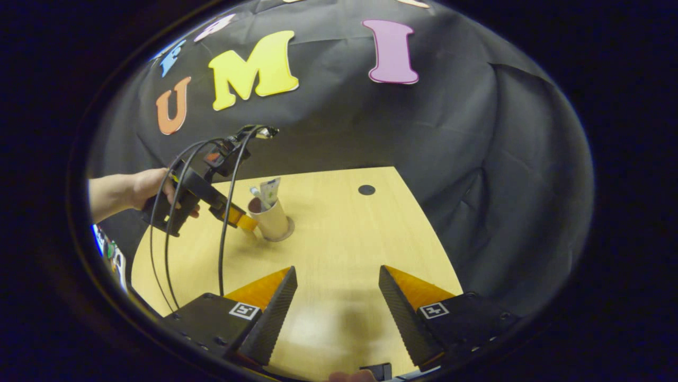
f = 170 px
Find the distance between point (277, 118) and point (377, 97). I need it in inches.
13.0 in.

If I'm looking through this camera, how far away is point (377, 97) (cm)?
43.9 cm.

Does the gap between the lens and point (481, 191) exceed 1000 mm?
No.

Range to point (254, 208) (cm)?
35.5 cm.

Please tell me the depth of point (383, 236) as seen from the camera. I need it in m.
0.380 m.

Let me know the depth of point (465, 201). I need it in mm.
719 mm.

